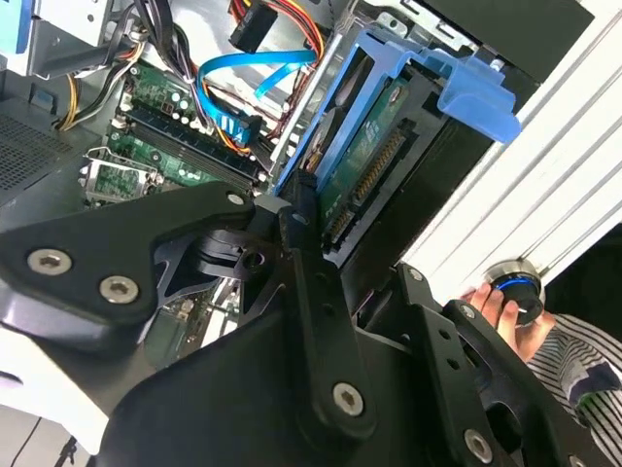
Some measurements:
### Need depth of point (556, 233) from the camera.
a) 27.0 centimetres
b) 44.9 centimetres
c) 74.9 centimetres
b

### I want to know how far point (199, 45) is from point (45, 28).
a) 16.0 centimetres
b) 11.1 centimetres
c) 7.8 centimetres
a

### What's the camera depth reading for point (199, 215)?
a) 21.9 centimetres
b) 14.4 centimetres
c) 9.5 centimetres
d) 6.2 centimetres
c

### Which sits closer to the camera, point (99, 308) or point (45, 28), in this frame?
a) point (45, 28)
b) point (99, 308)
b

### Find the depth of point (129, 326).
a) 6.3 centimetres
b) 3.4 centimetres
a

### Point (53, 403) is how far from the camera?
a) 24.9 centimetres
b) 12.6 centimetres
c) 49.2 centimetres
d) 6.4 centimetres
d

